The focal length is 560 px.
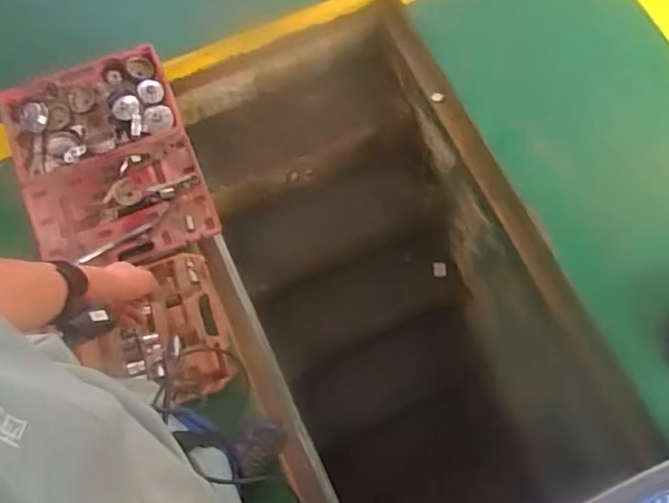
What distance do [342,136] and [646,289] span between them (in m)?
1.073

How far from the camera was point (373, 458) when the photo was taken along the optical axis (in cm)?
242.0

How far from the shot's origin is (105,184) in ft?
5.309

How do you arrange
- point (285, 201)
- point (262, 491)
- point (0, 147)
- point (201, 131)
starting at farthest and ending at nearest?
point (285, 201) → point (201, 131) → point (0, 147) → point (262, 491)

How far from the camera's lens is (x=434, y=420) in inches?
90.93

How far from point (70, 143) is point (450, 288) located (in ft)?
4.622

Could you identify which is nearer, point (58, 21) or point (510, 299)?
point (510, 299)

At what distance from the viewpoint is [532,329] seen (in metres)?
1.959

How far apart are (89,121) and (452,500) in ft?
6.384

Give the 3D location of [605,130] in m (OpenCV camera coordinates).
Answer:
(0.826, -0.368, 1.737)

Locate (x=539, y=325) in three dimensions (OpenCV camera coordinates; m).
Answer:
(0.706, 0.256, 1.927)

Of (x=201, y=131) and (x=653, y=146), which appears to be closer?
(x=653, y=146)

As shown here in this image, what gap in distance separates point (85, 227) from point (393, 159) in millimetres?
1033

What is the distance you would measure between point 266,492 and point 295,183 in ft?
3.559

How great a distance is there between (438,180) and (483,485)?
1.219 meters

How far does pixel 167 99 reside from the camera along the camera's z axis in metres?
1.724

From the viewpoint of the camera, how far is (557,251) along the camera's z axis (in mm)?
1704

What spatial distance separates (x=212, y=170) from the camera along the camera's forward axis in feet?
6.289

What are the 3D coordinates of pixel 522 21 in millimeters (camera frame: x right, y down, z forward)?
(595, -725, 1814)

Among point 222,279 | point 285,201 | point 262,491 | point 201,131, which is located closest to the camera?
point 262,491

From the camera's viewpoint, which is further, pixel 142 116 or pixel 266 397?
pixel 142 116

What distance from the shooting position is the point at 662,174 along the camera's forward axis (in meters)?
1.657

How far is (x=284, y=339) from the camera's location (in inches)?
88.01
